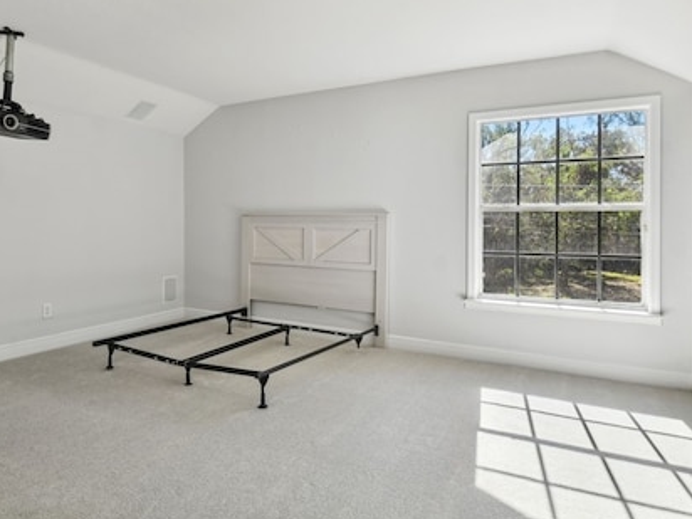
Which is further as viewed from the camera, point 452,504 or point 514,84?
point 514,84

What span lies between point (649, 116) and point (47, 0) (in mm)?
4176

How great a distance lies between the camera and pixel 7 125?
321cm

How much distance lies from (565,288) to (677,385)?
971 mm

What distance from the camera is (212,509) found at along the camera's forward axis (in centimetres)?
206

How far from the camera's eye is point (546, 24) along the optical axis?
127 inches

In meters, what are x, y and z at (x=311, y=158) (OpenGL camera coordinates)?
(-0.37, 1.06, -5.00)

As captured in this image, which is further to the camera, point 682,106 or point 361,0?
point 682,106

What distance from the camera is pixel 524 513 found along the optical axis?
84.3 inches

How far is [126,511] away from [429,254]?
315 cm

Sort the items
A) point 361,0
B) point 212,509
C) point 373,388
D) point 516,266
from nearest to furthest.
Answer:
point 212,509 < point 361,0 < point 373,388 < point 516,266

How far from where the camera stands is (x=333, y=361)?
4.22 meters

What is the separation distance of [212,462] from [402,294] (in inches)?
101

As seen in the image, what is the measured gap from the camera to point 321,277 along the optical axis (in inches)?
196

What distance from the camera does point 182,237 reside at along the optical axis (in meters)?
5.83

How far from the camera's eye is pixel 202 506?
208 centimetres

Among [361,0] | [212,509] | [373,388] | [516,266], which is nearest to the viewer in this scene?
[212,509]

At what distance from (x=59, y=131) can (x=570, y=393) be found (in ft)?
15.8

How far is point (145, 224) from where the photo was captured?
5.34m

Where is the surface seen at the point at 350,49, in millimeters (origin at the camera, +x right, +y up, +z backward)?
(26, 1624, -3673)

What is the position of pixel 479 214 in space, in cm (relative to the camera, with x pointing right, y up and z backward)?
(114, 40, -429)

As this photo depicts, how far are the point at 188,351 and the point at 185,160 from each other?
8.43 ft
